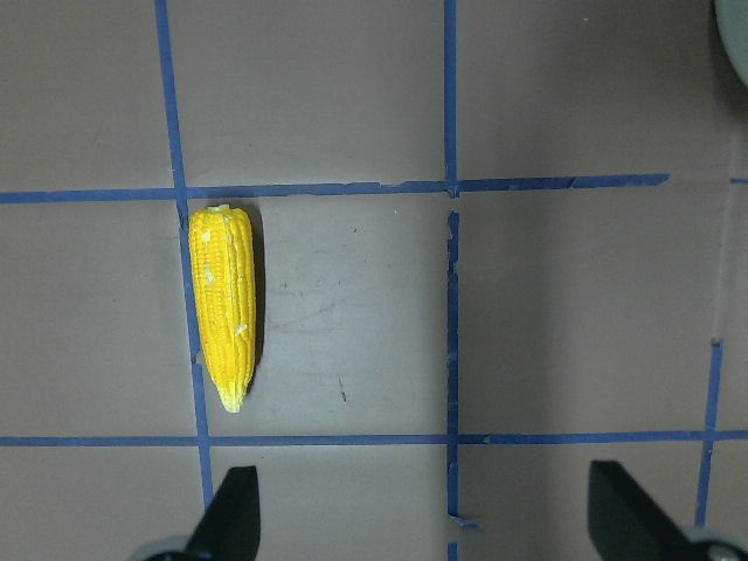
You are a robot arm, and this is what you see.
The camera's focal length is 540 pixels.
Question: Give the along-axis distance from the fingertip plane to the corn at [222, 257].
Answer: The forward distance from the fingertips along the approach axis to the corn at [222, 257] is 29 centimeters.

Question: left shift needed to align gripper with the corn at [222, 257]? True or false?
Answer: True.

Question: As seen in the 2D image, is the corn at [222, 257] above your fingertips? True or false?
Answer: True.

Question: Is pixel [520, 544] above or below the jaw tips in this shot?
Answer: In the shot, pixel [520, 544] is below the jaw tips.

